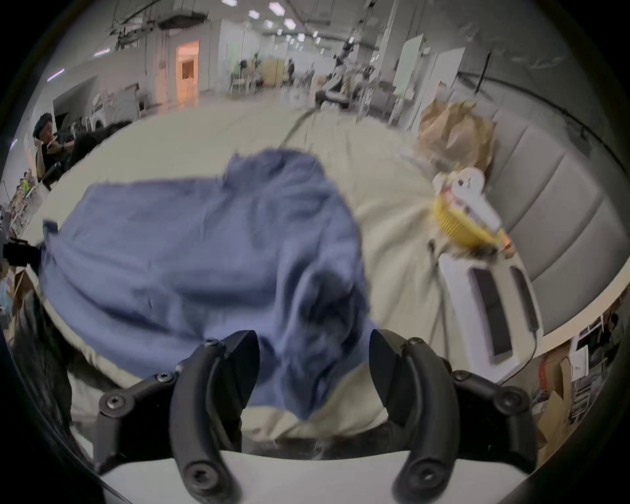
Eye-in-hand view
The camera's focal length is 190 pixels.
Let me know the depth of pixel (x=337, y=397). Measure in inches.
It's about 5.0in away.

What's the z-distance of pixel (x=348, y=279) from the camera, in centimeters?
I'd estimate 19.5cm.

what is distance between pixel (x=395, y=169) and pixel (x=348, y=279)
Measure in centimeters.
36.4cm

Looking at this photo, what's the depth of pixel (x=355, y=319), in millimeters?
Looks like 172mm.

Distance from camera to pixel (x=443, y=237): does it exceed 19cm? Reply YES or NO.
YES

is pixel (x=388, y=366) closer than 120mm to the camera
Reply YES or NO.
YES

